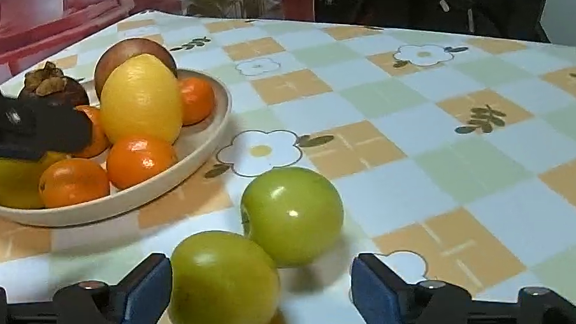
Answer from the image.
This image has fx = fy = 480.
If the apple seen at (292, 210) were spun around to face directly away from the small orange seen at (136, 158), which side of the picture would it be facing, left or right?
right

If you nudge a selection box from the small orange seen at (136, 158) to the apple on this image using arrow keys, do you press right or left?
right

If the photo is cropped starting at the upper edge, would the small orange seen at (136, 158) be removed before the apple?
yes

